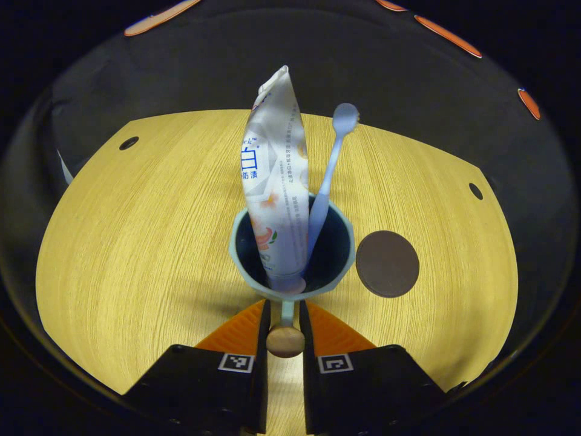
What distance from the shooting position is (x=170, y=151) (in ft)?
1.09

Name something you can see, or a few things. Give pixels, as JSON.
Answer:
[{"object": "cup", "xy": [333, 252]}]

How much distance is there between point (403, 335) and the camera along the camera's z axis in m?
0.18

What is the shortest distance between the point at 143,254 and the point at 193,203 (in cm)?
11.8

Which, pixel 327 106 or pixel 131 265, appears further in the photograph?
pixel 327 106

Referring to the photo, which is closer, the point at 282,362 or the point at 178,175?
the point at 282,362

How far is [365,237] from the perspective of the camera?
9.97 inches

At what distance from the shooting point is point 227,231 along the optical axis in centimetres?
24.9

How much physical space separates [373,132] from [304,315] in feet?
1.53

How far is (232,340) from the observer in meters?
0.08

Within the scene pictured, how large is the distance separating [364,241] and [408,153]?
0.32 metres

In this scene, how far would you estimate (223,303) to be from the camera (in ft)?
0.64

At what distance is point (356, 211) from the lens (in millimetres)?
281

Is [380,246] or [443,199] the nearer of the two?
[380,246]

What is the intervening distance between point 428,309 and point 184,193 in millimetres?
432

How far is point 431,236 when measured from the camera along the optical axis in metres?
0.27

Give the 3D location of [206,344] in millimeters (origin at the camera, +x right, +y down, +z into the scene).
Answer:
(-44, 75, 74)

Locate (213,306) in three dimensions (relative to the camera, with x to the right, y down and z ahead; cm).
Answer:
(-8.9, 11.8, 19.2)
